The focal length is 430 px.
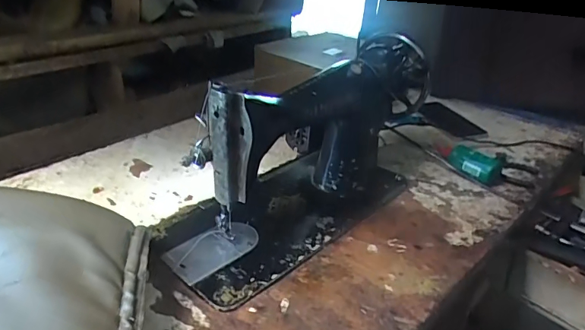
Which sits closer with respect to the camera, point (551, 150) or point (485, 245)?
point (485, 245)

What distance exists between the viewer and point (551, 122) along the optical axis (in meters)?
0.892

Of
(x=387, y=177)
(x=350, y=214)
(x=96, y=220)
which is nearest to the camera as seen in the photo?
(x=96, y=220)

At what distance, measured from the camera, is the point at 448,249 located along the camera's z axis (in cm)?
54.2

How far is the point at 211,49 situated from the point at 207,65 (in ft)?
0.186

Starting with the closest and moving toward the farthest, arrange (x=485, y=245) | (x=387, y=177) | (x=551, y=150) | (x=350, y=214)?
(x=485, y=245)
(x=350, y=214)
(x=387, y=177)
(x=551, y=150)

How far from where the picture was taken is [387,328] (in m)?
0.425

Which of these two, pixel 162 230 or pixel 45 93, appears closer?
pixel 162 230

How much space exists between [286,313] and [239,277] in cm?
7.2

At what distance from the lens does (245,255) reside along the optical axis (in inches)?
20.13

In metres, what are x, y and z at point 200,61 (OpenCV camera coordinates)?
(-0.208, -0.232, 0.978)

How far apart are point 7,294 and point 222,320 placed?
18.6 centimetres

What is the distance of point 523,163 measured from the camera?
0.753 m

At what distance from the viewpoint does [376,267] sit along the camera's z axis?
0.504 metres

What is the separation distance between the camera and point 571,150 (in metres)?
0.805

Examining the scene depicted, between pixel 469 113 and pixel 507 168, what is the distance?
0.224 m

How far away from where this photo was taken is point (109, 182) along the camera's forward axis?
631 millimetres

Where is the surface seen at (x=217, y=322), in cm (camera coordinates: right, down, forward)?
(-7.3, 15.5, 42.6)

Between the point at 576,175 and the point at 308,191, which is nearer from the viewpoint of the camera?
the point at 308,191

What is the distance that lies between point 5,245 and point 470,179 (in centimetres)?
62.0

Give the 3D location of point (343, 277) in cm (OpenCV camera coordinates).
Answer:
(5.8, 12.7, 48.9)

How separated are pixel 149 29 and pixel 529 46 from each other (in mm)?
859

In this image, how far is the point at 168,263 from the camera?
493mm
